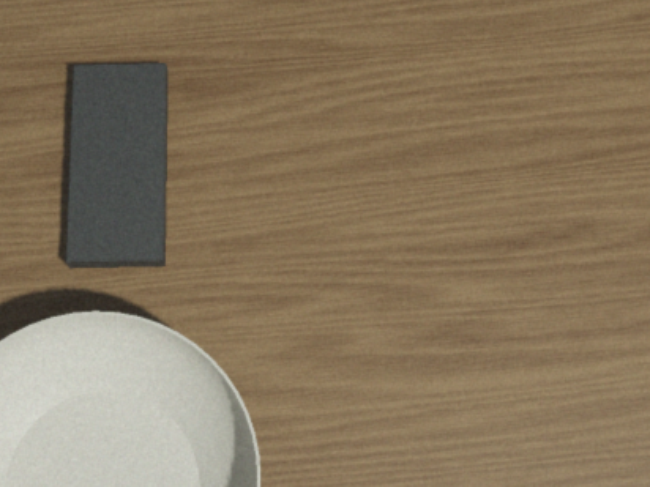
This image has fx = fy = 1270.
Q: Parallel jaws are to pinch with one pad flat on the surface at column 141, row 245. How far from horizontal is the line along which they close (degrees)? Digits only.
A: 90
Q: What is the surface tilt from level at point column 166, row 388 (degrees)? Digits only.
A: 35
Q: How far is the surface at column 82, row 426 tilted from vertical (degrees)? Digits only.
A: 90
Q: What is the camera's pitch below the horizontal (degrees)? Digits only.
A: 74
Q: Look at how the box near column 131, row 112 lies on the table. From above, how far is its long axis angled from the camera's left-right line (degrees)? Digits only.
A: 89
